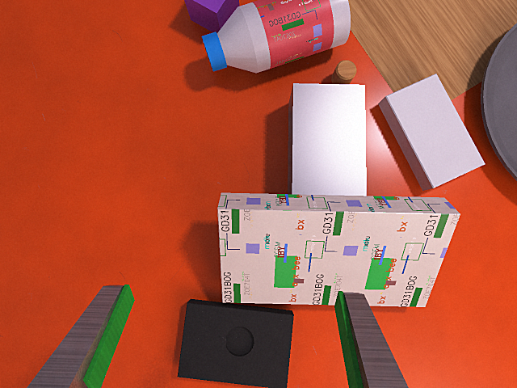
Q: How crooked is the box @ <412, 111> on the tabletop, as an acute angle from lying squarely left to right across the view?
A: 65 degrees
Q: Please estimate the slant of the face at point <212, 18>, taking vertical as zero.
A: 0 degrees
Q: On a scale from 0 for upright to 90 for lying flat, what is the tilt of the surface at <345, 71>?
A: 90 degrees
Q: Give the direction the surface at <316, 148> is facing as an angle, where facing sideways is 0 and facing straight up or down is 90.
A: 90 degrees
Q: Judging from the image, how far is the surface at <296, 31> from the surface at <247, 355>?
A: 27 cm
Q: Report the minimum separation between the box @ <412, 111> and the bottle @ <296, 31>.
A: 6 cm
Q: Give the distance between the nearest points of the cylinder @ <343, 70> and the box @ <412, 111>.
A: 3 cm
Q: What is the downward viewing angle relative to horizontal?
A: 84 degrees
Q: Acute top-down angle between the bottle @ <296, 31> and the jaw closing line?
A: 21 degrees
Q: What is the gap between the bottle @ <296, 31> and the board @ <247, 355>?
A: 20 cm
